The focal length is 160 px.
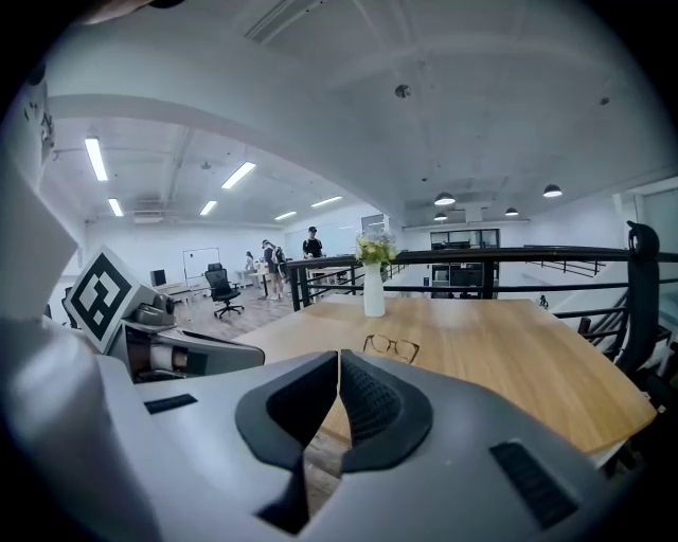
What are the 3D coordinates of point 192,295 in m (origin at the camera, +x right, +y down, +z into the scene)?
(-4.726, 0.765, 4.012)

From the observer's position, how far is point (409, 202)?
517.7 cm

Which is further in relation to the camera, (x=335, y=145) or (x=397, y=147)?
(x=397, y=147)

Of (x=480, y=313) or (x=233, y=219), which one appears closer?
(x=480, y=313)

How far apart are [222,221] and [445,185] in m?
7.663

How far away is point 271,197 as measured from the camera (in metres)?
4.780

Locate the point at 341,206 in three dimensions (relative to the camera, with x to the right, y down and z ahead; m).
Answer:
(0.060, -2.363, 5.548)

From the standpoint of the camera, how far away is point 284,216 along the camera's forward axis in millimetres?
5812

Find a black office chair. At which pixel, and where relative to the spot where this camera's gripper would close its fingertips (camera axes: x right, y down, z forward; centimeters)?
(222, 288), offset (-253.3, 30.5, 290.7)

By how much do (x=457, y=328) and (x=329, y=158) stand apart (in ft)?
7.733

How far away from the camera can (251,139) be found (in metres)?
1.133

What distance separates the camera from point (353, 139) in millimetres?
2217

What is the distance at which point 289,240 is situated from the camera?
5.776 meters

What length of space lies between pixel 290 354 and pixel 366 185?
3.186m

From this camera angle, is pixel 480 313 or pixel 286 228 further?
pixel 286 228

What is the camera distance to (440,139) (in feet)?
8.055

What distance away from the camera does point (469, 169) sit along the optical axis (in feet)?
10.525

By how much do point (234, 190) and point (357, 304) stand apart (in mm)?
5062
